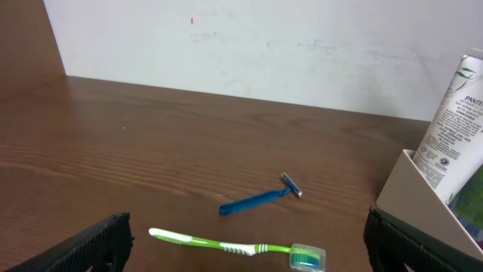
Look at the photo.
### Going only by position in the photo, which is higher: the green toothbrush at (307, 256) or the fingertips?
the fingertips

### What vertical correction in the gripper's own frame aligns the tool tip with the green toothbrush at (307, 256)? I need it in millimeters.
down: 150 mm

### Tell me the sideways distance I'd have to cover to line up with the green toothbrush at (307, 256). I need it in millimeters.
right: 68 mm

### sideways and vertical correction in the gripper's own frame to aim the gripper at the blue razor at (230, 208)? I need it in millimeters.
left: 14 mm, down: 142 mm

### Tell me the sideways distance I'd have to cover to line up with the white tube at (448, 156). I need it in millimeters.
right: 207 mm

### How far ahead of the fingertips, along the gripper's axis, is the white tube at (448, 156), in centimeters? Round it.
14 cm

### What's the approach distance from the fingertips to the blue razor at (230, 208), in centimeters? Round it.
16 cm

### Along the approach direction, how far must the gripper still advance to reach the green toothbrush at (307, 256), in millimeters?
101 mm

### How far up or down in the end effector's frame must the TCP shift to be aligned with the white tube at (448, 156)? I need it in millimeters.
down: 52 mm

